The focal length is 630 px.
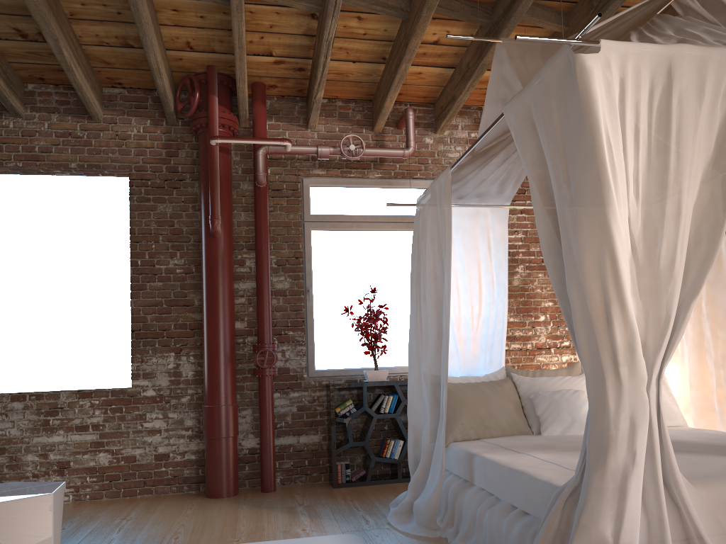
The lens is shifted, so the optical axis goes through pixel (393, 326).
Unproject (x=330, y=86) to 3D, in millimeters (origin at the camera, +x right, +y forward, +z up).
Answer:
(-552, 5360, 2053)

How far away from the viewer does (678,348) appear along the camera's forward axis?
14.8ft

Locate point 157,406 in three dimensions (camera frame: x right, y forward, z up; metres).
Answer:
(-1.93, 5.11, -0.66)

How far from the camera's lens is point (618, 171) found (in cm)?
218

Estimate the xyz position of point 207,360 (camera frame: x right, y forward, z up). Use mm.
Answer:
(-1477, 4949, -276)

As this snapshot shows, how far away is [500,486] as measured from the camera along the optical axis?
3.03 meters

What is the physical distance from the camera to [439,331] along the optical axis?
3.89 meters

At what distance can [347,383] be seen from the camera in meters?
5.15

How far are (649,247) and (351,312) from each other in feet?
11.5

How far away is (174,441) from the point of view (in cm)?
512

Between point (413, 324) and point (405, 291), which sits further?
point (405, 291)

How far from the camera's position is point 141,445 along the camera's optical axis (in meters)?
5.06

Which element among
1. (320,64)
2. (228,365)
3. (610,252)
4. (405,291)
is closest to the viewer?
(610,252)

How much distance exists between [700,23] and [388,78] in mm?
2588

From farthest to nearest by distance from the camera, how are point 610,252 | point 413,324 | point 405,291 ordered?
point 405,291 → point 413,324 → point 610,252

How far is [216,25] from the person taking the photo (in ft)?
14.5

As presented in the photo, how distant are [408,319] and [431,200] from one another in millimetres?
1950

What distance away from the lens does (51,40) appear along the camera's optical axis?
401 cm

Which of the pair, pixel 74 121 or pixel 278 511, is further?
pixel 74 121

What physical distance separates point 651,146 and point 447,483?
89.0 inches

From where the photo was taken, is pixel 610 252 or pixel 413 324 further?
pixel 413 324

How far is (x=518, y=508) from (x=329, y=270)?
3.24 metres

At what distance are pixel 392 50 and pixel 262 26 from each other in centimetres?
98
